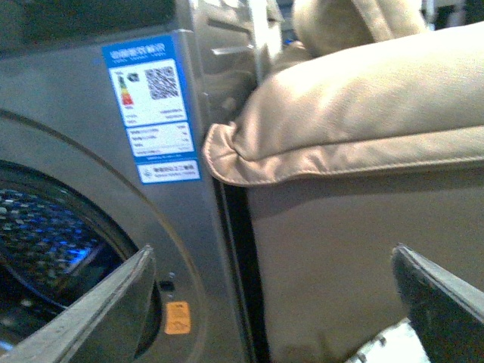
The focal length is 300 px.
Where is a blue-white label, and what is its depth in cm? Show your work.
Position in the image: (156, 106)
Opposite edges: (137, 40), (175, 182)
Size in pixels = sqrt((175 - 137)^2 + (182 - 40)^2) = 147 px
Physical size: about 13.0 cm
Depth = focal length * physical size / size in pixels = 300 * 13.0 / 147 = 26.5 cm
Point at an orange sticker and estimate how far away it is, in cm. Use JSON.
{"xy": [177, 318], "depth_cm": 40.3}
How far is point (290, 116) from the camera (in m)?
0.276
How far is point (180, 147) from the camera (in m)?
0.284
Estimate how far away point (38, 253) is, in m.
0.595
